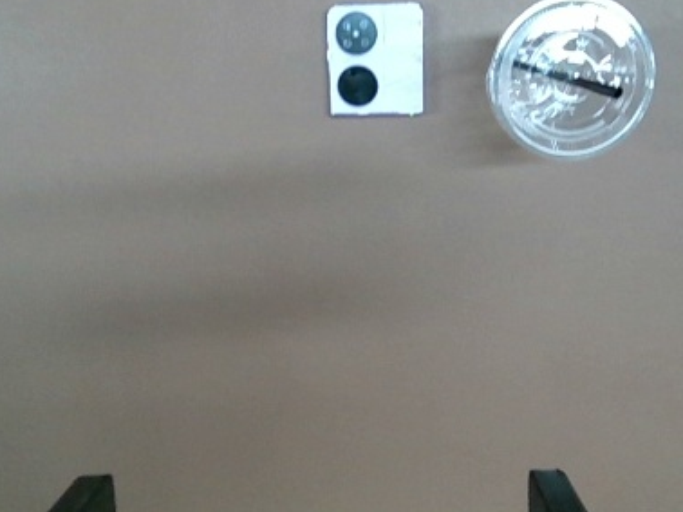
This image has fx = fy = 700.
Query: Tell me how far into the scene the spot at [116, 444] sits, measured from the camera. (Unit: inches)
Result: 26.2 inches
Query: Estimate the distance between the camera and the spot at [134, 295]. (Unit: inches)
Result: 24.6 inches
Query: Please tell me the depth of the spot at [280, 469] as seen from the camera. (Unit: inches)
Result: 25.8 inches
